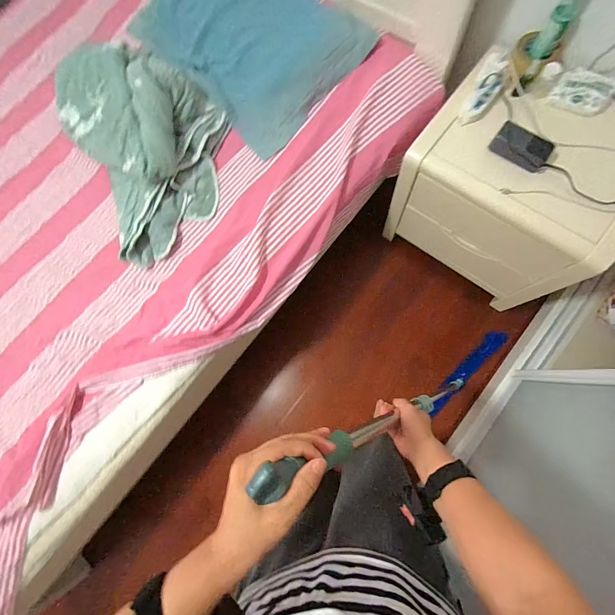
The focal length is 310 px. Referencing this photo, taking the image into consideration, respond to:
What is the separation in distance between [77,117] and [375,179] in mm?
837

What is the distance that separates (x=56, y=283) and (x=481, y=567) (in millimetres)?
1123

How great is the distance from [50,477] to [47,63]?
1.226 meters

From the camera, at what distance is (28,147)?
1014mm

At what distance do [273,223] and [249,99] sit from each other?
0.360 m

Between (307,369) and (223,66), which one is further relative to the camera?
(307,369)

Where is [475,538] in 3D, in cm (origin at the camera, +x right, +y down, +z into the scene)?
(18.3, 25.1, 33.6)

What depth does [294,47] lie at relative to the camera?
2.592ft

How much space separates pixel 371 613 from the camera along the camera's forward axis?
0.996ft

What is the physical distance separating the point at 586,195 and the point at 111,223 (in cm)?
128.7

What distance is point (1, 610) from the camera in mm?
764

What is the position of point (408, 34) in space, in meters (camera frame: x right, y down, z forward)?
(0.302, -0.818, 0.923)

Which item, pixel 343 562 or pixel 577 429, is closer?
pixel 343 562

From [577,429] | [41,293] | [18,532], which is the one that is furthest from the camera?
[41,293]

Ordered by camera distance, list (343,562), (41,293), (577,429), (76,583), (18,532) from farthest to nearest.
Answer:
(76,583)
(41,293)
(18,532)
(577,429)
(343,562)

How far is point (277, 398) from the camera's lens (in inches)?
48.92

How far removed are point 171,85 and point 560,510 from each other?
4.325 ft

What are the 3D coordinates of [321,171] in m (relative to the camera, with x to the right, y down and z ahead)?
(0.037, -0.370, 0.842)

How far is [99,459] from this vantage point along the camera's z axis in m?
0.797

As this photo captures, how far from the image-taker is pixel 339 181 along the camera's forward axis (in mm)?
845

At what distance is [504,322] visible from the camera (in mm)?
1222

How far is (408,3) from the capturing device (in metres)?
0.875

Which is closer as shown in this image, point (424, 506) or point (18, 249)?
point (424, 506)
